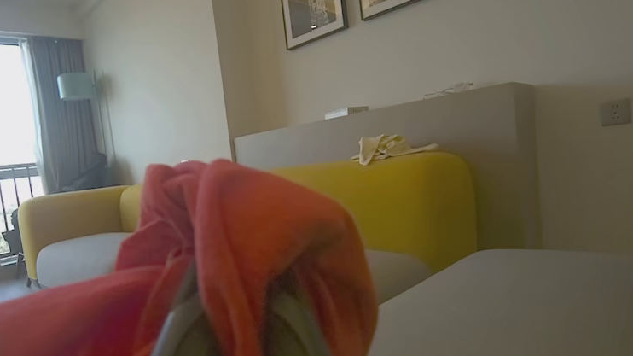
**What's the z-distance of the spot at (116, 60) from the camera?**
292 cm.

**Find the distance between the spot at (175, 142) and the camera.**
260 cm.

**Hey, which is nearer the camera, the spot at (79, 240) or the spot at (143, 119)?**
The spot at (79, 240).

**Along the viewing direction, how far away is the spot at (403, 135)?**
166 cm.

**I'd like to know which is nearer the camera: the spot at (543, 346) or the spot at (287, 26).**
The spot at (543, 346).

**distance from the spot at (287, 26) to the spot at (116, 60)?**
149 cm.

